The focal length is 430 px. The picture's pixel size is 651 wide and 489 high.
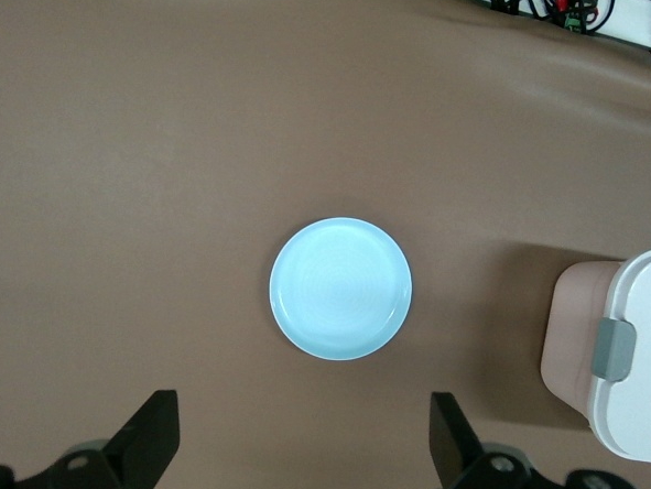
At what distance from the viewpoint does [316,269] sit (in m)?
0.562

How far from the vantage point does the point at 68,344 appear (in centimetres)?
53.3

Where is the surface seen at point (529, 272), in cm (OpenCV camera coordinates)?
(29.0, 4.0, 60.0)

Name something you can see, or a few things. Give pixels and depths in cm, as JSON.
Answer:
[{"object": "blue plate", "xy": [340, 289], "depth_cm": 56.6}, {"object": "box", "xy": [636, 360], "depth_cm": 45.0}]

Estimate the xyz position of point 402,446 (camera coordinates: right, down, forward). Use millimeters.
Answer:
(108, 282, 585)

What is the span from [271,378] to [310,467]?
0.136 meters

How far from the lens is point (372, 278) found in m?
0.570

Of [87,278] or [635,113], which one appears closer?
[87,278]

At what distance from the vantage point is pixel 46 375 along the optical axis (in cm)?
53.1

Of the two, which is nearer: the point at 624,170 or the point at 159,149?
the point at 159,149

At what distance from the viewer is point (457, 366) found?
59.2 cm

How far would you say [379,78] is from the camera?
570 millimetres

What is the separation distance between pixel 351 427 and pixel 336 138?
1.285 ft

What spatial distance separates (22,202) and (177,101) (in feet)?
0.739

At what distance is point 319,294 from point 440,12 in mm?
412

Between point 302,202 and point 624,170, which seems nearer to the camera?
point 302,202

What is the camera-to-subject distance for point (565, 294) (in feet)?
1.846

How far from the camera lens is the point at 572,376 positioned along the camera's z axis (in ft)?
1.688
